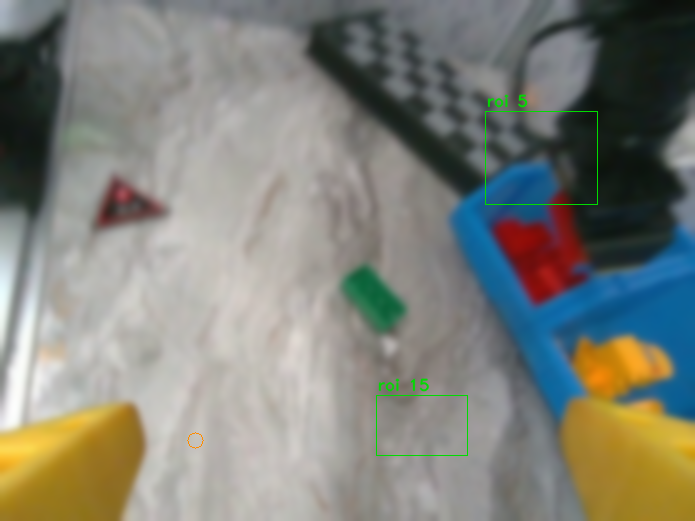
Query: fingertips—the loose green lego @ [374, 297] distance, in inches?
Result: Roughly 12.8 in.
